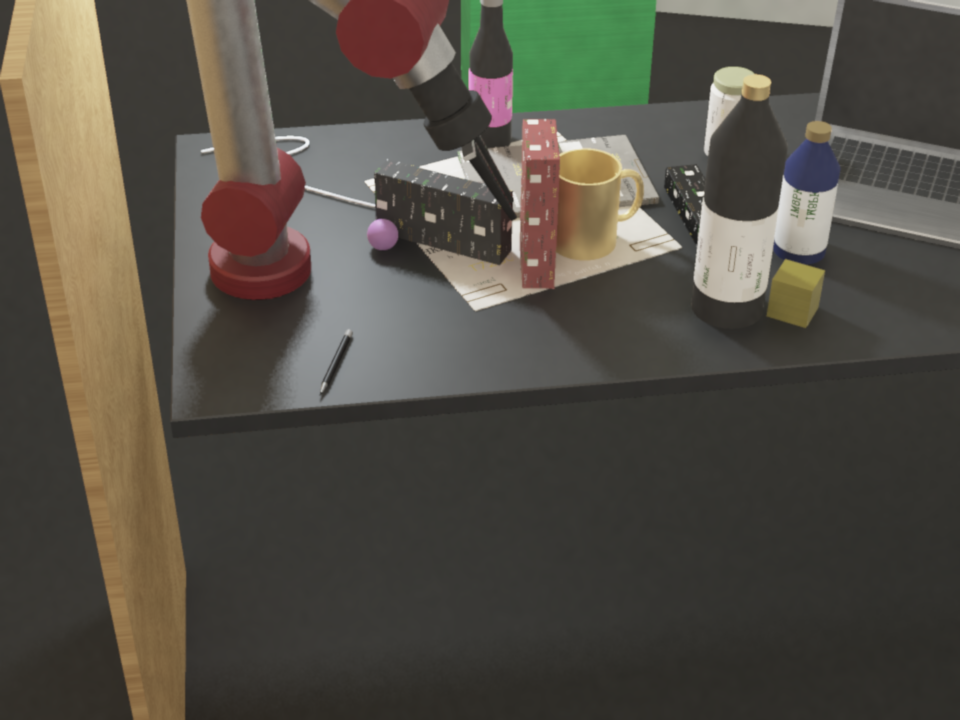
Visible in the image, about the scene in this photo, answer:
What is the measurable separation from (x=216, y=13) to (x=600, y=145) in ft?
2.200

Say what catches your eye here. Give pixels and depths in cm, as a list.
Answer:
- pen (336,360): 180.2 cm

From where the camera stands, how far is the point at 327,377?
5.829 feet

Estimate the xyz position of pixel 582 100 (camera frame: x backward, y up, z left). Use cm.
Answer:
(-341.4, 57.3, -22.6)

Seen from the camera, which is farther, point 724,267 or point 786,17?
point 786,17

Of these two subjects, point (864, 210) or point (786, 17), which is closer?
point (864, 210)

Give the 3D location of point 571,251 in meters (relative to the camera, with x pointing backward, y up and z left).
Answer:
(-1.970, 0.138, -0.117)

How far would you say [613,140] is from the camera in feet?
7.186

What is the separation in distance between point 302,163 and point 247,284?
327 millimetres

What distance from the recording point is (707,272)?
1.836 m

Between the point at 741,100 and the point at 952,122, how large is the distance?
0.564 metres

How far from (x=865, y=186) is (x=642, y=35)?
1.332 m

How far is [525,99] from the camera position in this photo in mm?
3392

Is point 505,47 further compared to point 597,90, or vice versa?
point 597,90

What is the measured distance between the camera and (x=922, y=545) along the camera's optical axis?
2.839 metres

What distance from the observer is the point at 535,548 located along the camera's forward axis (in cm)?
282.7

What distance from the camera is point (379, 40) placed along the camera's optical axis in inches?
64.58

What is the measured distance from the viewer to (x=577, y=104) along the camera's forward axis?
3418mm
